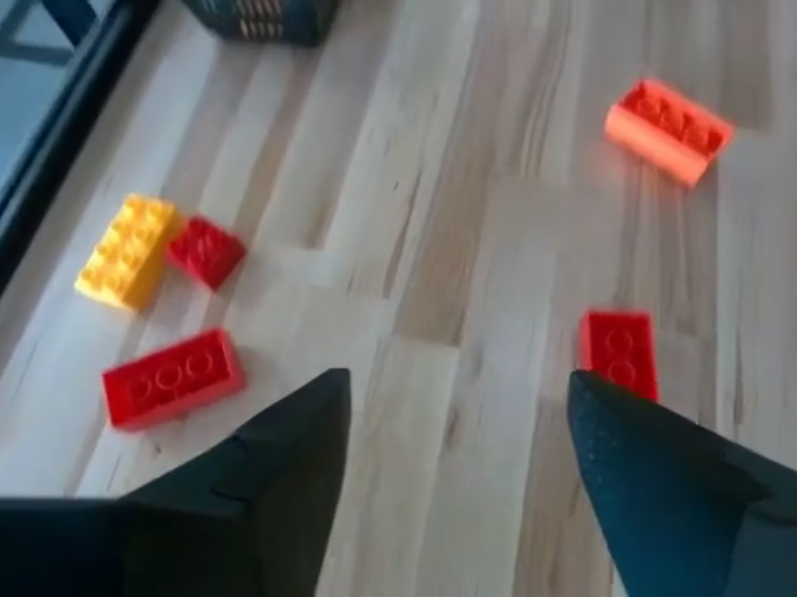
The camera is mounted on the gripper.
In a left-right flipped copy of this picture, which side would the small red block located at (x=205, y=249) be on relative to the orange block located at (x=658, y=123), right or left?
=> right
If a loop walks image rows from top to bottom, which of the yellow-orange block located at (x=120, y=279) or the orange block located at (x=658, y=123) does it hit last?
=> the yellow-orange block
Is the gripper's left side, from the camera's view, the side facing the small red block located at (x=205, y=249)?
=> yes
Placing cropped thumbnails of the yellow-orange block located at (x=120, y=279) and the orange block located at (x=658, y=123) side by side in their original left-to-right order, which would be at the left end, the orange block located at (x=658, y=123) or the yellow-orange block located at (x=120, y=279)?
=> the yellow-orange block
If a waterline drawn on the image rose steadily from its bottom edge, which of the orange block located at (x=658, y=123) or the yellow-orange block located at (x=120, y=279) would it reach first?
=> the yellow-orange block
